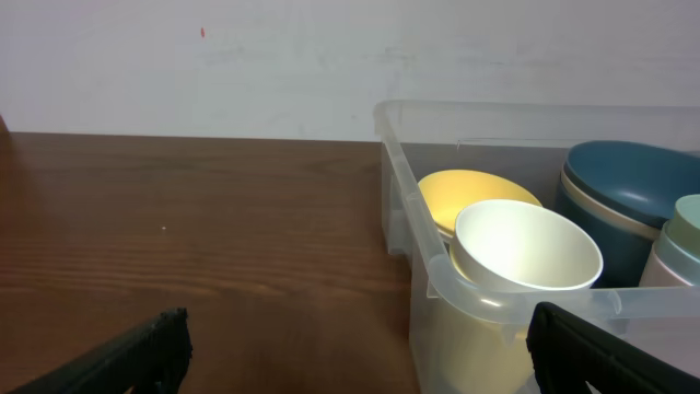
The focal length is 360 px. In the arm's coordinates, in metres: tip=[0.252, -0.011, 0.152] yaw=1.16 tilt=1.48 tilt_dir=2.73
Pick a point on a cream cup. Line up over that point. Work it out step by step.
Cream cup: pixel (525, 254)
Going straight down, the gripper lands: below the picture
Gap right in the picture: about 0.109 m
Gap up in the picture: about 0.101 m
Picture right, in the arm's axes = (cos(yaw), sin(yaw)) = (cos(1.16), sin(1.16)) = (0.399, 0.917)
Picture up, in the arm's axes = (-sin(yaw), cos(yaw)) = (-0.917, 0.399)
Move = gap right * picture right + gap up * picture up = 0.109 * (0.399, 0.917) + 0.101 * (-0.917, 0.399) = (-0.049, 0.140) m
New position = tip + move = (0.252, -0.011) + (-0.049, 0.140) = (0.203, 0.129) m
Length of the move = sqrt((-0.049)^2 + 0.140^2) = 0.148 m
Already lined up (within 0.02 m)? 0.148 >= 0.02, so no
